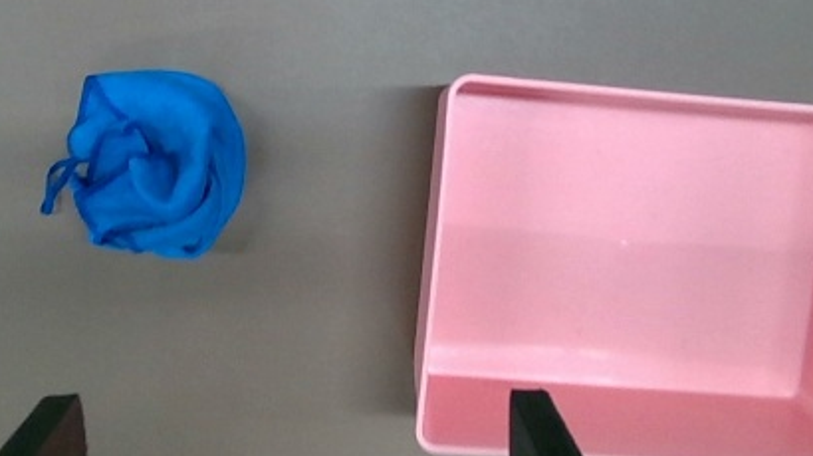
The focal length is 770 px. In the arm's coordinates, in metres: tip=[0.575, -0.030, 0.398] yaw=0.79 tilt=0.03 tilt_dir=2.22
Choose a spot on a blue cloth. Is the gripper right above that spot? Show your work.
Blue cloth: pixel (151, 171)
Going straight down, the gripper lands at: (325, 164)
Offset right in the picture ~ -0.119 m
Offset up in the picture ~ 0.002 m
Picture right, in the arm's axes = (cos(yaw), sin(yaw)) = (cos(0.79), sin(0.79)) = (0.704, 0.710)
Picture up, in the arm's axes = (-sin(yaw), cos(yaw)) = (-0.710, 0.704)
Move = offset right * picture right + offset up * picture up = -0.119 * (0.704, 0.710) + 0.002 * (-0.710, 0.704) = (-0.085, -0.083) m
Goal = tip + move = (0.575, -0.030) + (-0.085, -0.083) = (0.490, -0.113) m
Distance to move = sqrt((-0.085)**2 + (-0.083)**2) = 0.119 m
Lined up (within 0.02 m)? 0.119 >= 0.02, so no
